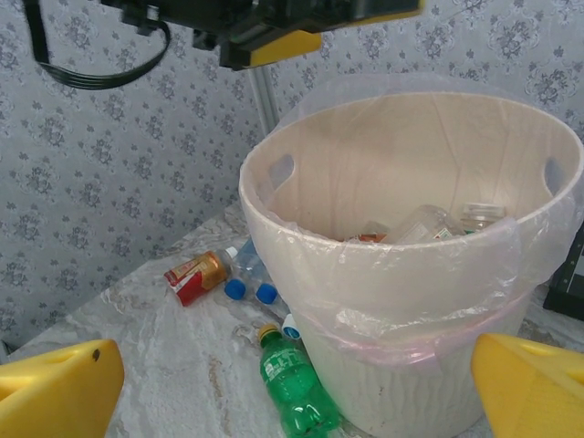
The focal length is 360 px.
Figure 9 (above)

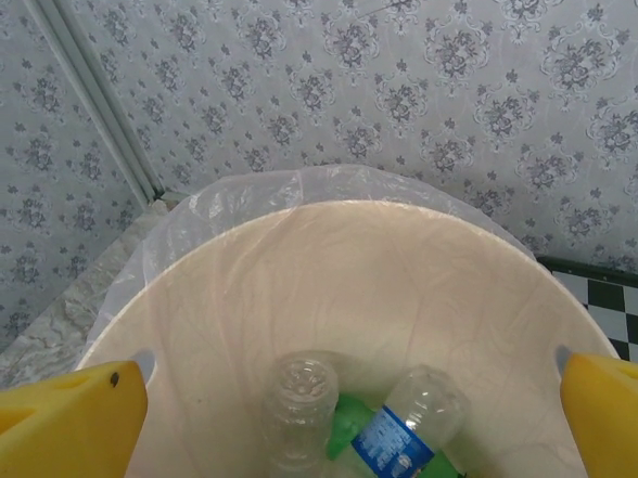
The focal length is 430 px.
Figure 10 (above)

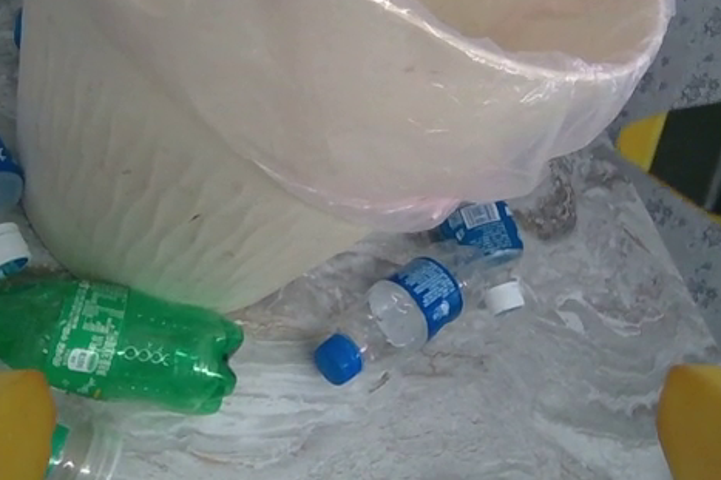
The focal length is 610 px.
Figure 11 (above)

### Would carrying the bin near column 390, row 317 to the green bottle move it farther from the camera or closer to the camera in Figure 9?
farther

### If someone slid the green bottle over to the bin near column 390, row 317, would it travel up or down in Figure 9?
up

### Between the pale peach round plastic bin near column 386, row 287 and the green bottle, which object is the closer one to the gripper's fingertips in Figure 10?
pale peach round plastic bin

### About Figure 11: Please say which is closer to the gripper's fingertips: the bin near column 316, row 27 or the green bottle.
bin

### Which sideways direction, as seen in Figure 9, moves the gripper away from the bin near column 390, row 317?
left

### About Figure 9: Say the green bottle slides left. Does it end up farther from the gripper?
No.

